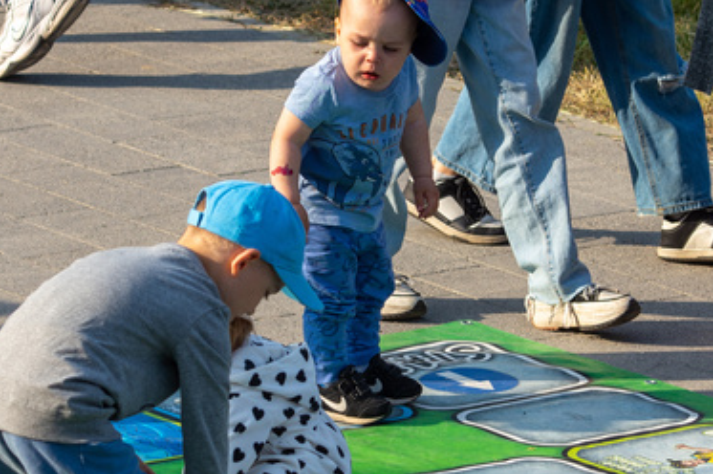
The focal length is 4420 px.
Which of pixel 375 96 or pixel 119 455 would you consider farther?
pixel 375 96

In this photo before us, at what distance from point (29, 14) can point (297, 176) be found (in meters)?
6.22

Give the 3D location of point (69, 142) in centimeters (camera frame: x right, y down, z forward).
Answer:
(-100, -33, 1549)

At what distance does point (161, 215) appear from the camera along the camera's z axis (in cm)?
1390

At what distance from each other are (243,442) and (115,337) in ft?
5.02

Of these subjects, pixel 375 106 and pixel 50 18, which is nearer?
pixel 375 106

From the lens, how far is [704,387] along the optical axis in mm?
11853

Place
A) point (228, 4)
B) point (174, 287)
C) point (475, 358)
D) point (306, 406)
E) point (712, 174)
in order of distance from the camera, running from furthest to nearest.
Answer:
1. point (228, 4)
2. point (712, 174)
3. point (475, 358)
4. point (306, 406)
5. point (174, 287)

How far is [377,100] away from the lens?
421 inches

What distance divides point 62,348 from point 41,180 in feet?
23.5

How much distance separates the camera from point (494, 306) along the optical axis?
13.0 metres

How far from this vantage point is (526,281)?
13479 millimetres

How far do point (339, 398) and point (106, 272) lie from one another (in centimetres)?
355

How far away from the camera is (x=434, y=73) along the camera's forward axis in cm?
1215

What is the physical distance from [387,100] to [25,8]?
611 centimetres

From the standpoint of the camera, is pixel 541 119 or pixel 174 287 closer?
pixel 174 287

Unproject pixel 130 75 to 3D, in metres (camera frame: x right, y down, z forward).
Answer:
(-0.88, -0.63, 17.31)

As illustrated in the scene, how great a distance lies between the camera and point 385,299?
11210 millimetres

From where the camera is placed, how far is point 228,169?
15.0 meters

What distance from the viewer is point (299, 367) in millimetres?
9183

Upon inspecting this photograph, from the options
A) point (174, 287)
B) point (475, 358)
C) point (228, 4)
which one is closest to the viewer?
point (174, 287)

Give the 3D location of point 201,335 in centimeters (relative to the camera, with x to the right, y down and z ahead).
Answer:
(-26, 17, 752)

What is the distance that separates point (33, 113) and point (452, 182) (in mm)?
2498
